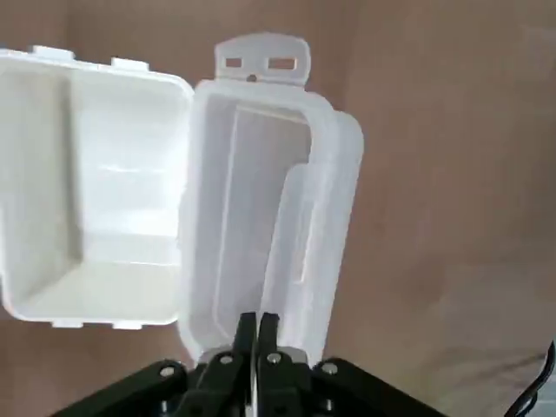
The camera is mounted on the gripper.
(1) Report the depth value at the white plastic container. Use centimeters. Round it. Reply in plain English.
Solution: About 37 cm.
